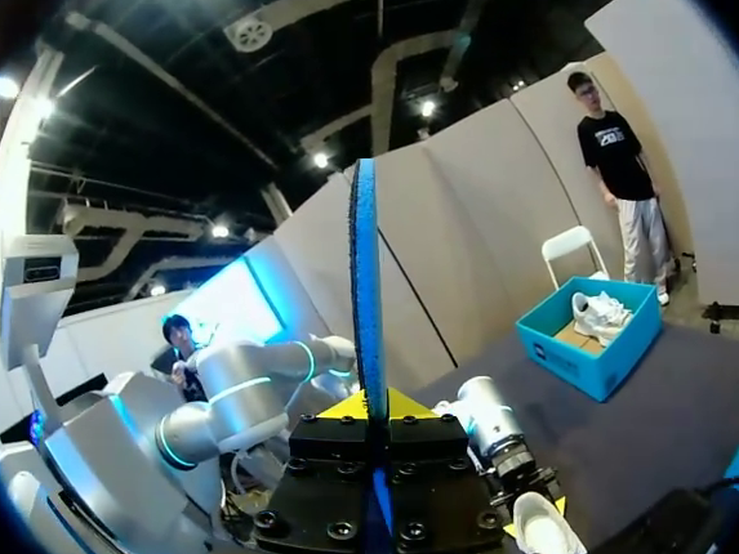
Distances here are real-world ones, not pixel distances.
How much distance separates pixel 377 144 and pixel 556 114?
3.997 m

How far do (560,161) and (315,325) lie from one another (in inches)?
91.32

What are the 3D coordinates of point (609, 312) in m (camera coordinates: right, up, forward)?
(0.655, -0.088, 0.523)

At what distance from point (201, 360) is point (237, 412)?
11.1 centimetres

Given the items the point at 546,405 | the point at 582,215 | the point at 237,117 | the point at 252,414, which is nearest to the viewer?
the point at 252,414

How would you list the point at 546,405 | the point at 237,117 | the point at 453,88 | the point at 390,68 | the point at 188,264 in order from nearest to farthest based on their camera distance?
the point at 546,405 → the point at 237,117 → the point at 390,68 → the point at 453,88 → the point at 188,264

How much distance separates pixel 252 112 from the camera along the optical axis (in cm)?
349.4

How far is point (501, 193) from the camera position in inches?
69.83

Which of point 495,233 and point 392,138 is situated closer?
point 495,233

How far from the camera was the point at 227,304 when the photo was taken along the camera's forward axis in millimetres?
1914

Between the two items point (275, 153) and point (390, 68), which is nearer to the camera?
point (390, 68)

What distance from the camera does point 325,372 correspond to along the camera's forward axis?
0.717 metres

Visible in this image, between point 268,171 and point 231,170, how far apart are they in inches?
30.82

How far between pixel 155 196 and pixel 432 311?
5.025 metres

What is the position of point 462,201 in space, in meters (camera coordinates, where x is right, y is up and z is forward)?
(0.684, 0.567, 1.883)

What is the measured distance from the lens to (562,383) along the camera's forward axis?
55.3cm

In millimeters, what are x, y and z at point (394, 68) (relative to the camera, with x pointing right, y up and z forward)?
(385, 3695, 3752)

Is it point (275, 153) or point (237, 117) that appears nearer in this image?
point (237, 117)

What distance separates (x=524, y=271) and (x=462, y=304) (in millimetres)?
591

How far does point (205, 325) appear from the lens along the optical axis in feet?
6.188

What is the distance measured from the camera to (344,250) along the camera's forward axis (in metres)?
1.837

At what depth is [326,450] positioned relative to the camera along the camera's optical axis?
7.3 centimetres

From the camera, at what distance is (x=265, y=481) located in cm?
129.1
